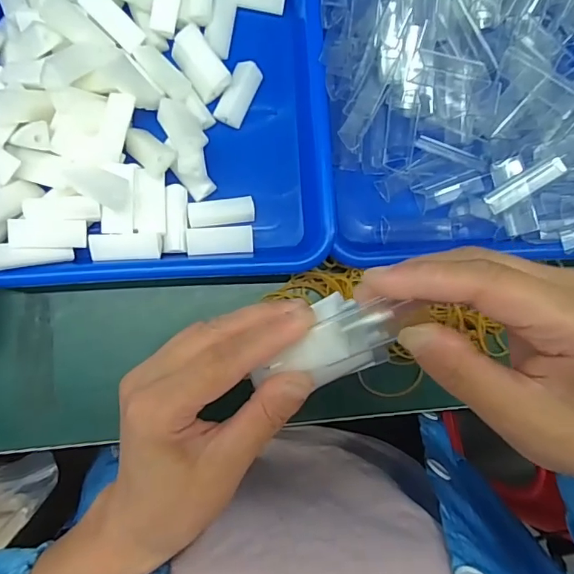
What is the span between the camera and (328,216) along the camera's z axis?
33.0 centimetres

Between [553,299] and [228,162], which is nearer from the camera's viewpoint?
[553,299]

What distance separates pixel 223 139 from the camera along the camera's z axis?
0.35 metres

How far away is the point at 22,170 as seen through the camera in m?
0.32

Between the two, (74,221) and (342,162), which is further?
(342,162)

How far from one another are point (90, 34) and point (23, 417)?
0.26 metres

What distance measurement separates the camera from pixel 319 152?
0.33 meters

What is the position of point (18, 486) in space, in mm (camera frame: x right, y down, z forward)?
(-240, 176, 432)

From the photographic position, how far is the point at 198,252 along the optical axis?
333 mm

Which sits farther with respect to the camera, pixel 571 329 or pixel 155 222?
pixel 155 222

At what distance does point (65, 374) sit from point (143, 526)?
14.7cm

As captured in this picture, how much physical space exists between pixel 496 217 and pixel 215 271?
20.0 cm

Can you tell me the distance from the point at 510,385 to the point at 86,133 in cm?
28.0

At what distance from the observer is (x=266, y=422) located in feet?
0.74

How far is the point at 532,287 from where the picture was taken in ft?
0.59

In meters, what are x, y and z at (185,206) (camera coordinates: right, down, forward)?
(-0.070, -0.056, 0.329)

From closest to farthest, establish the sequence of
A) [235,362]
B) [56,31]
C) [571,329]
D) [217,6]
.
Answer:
[571,329] < [235,362] < [56,31] < [217,6]

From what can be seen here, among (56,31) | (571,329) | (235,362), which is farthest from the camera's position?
(56,31)

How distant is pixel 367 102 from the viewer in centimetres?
34.3

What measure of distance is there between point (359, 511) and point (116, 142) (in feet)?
0.94

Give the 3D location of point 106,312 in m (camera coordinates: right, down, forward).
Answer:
(-0.128, 0.017, 0.340)

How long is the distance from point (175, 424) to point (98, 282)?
14.4 centimetres

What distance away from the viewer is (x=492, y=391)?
19.2 cm
